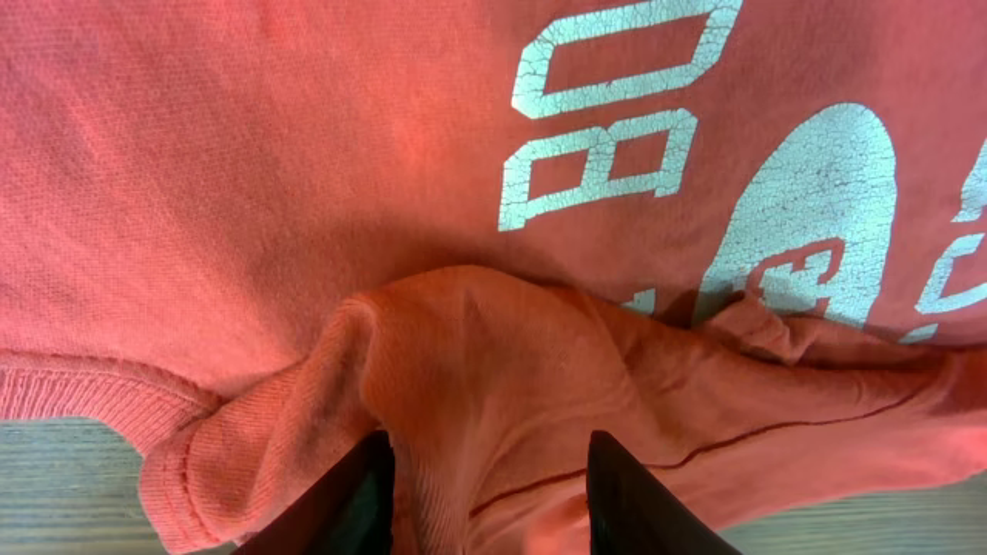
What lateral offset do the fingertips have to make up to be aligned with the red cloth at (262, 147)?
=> left 0.040 m
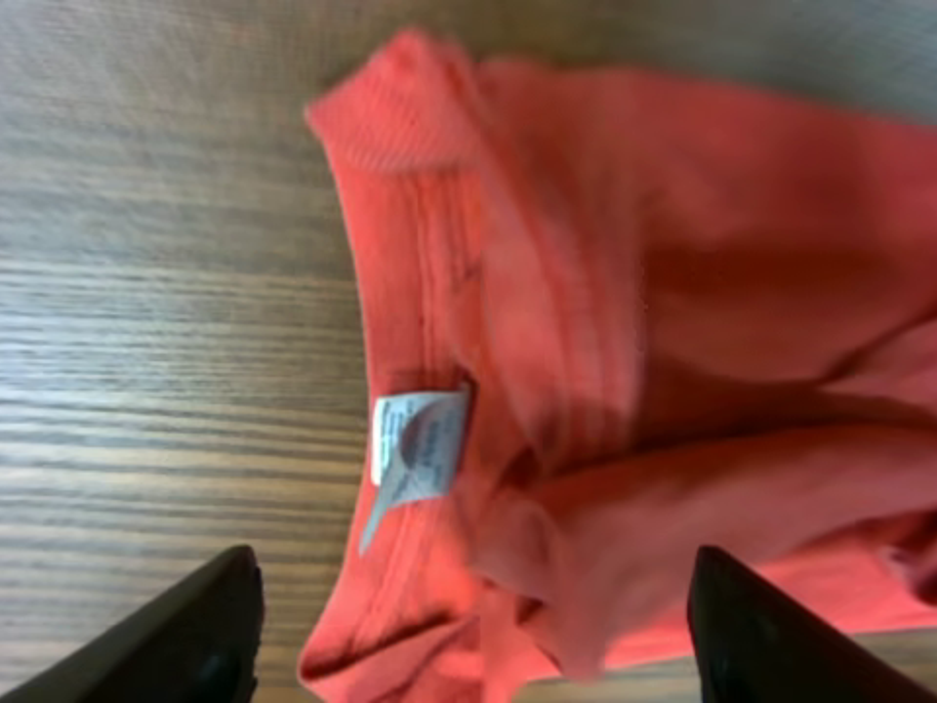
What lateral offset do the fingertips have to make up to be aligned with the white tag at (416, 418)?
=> left 0.015 m
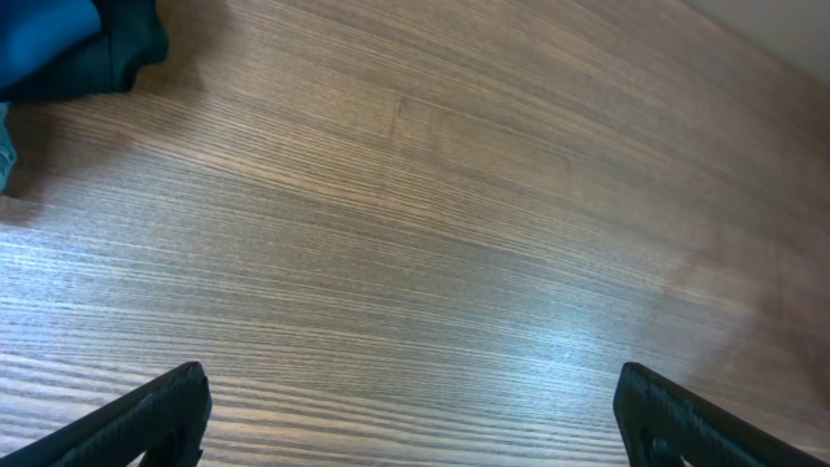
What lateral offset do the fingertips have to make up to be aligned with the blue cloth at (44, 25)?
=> left 0.161 m
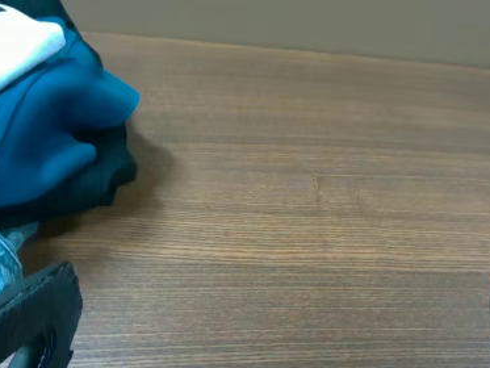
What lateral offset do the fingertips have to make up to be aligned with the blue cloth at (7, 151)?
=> left 0.156 m
